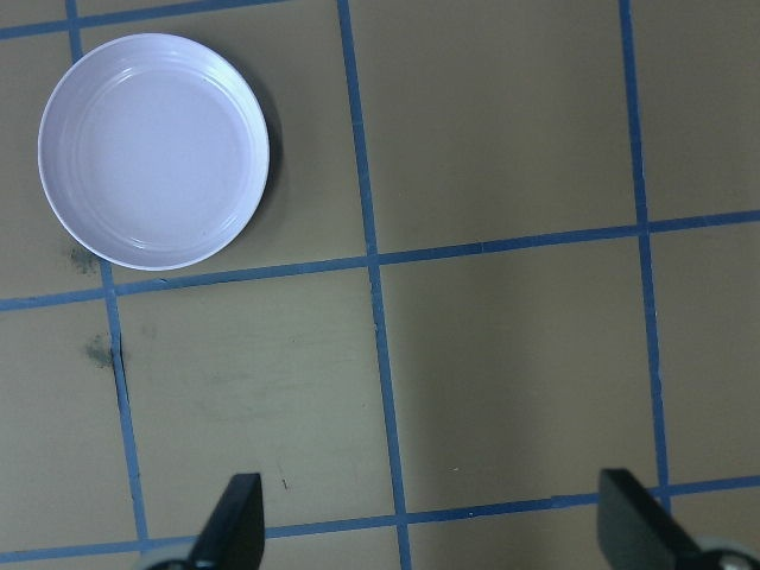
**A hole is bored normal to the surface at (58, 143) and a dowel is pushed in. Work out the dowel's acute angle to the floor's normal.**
~39°

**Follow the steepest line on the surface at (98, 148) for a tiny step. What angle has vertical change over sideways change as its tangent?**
~6°

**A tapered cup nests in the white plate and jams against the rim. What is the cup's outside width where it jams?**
~18.7 centimetres

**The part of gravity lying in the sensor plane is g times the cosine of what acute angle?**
~86°

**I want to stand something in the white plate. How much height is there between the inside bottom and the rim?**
~2.1 centimetres

